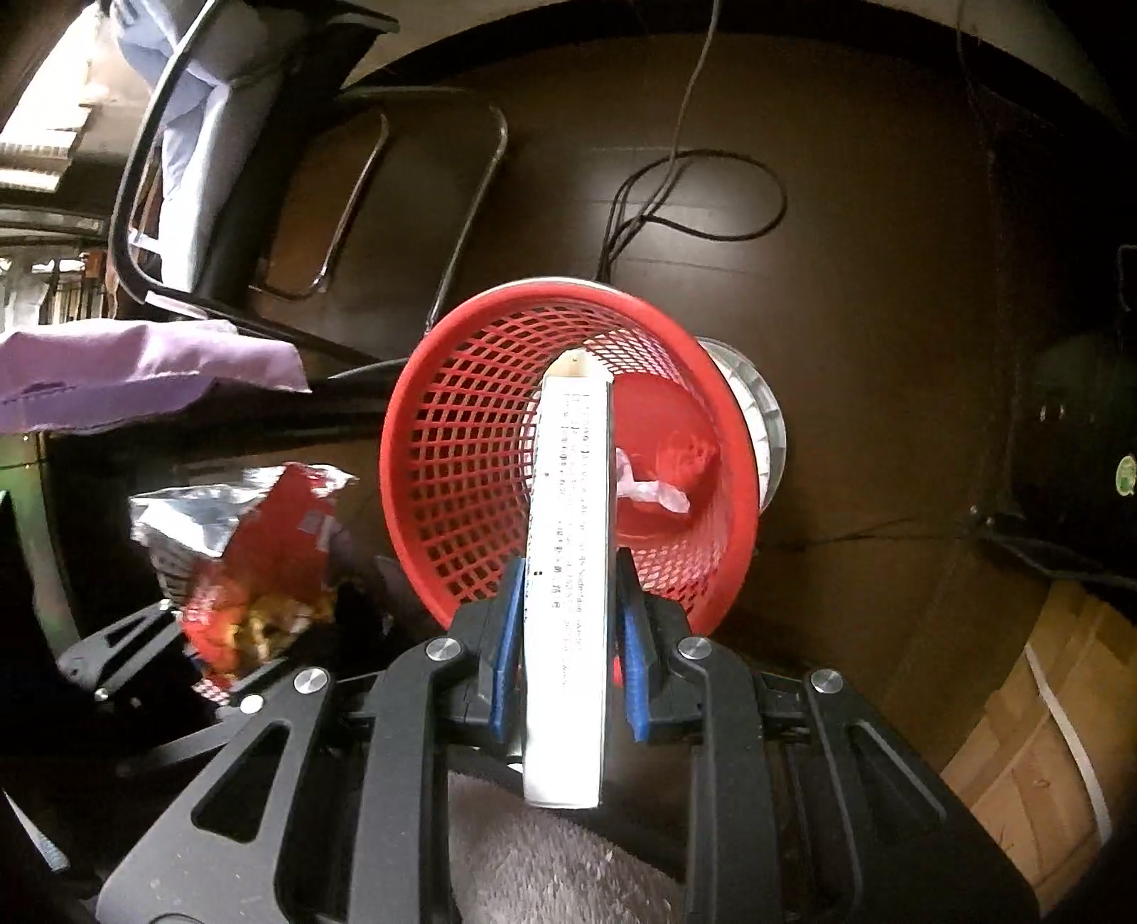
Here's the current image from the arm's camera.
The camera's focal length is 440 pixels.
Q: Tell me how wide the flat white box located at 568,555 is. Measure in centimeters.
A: 1.9 centimeters.
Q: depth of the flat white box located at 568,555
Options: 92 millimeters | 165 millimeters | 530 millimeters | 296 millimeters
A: 92 millimeters
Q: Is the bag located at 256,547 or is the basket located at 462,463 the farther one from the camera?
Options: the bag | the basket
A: the basket
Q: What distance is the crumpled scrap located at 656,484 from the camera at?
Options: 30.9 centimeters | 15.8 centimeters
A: 30.9 centimeters
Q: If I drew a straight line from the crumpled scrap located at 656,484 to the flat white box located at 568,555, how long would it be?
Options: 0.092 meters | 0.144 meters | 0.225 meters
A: 0.225 meters
